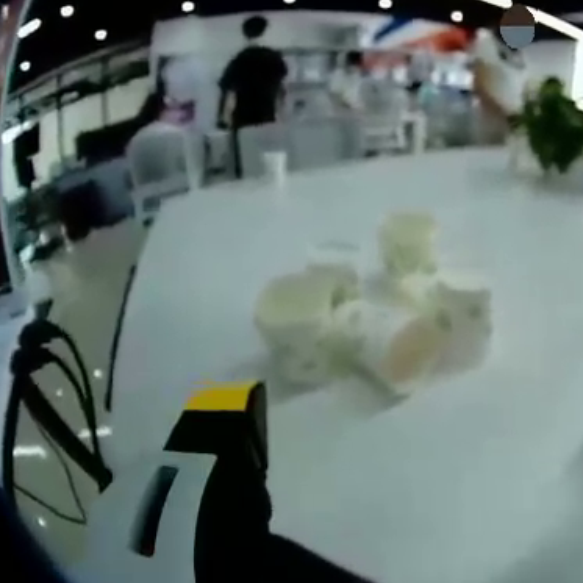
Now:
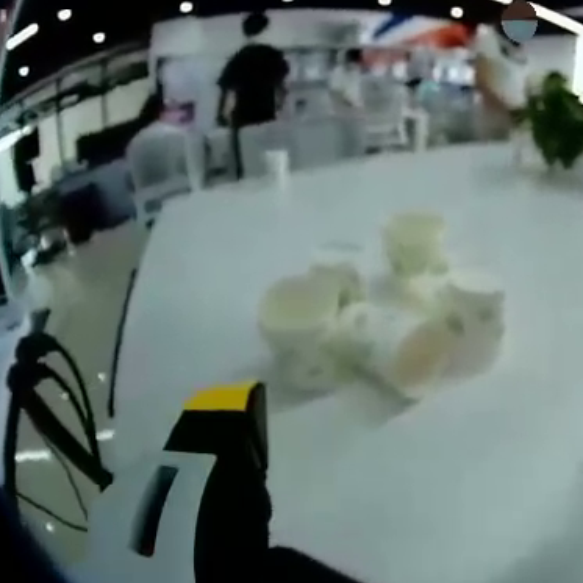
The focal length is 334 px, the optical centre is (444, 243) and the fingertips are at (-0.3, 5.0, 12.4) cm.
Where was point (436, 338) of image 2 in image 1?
[427, 334]
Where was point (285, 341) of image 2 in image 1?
[281, 337]
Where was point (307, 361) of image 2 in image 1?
[301, 356]
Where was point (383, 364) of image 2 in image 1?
[375, 360]
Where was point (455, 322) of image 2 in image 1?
[444, 319]
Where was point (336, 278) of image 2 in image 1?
[332, 277]
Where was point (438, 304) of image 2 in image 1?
[428, 301]
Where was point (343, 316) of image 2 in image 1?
[337, 313]
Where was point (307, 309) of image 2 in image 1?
[303, 307]
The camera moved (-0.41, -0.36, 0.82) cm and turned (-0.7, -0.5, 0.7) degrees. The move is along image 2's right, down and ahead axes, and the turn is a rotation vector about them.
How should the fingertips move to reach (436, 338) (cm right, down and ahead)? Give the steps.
Match in image 1: (427, 334)
Lens distortion: small
With the camera's turn undone = (427, 334) rotated by (0.7, 0.5, -0.7) degrees = (431, 330)
Shift in y = 330 - 338 = -8 px, too small to triangulate
Depth: about 25.9 cm
Right of the camera: about -0.6 cm
Down from the camera: about 7.6 cm
Offset = (right, down, depth) - fingertips = (-0.6, 7.6, 25.9) - (-0.3, 5.0, 12.4) = (-0.3, 2.6, 13.5) cm
Between the fingers? no
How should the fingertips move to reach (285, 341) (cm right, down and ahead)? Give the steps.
Match in image 1: (281, 337)
Lens distortion: too large to triangulate
Depth: about 21.1 cm
Right of the camera: about -11.4 cm
Down from the camera: about 7.0 cm
Offset = (right, down, depth) - fingertips = (-11.4, 7.0, 21.1) - (-0.3, 5.0, 12.4) = (-11.1, 2.0, 8.7) cm
Between the fingers? no
